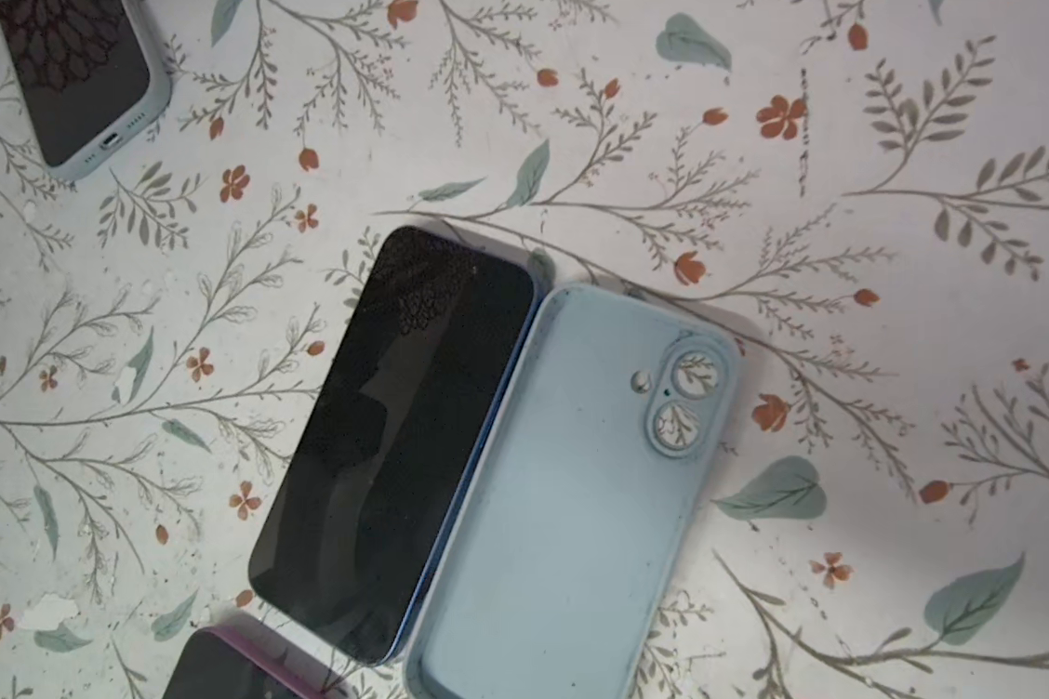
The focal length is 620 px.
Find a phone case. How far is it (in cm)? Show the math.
Location: (601, 446)
Endpoints: (468, 496), (671, 571)
Apparent span = √((671 - 468)² + (571 - 496)²) = 216 px
Actual span ≈ 7.6 cm
Depth = focal length × actual span / apparent span = 620 × 7.6 / 216 = 21.8 cm
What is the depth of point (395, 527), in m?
0.23
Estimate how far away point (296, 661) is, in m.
0.24
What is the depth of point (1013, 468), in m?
0.19
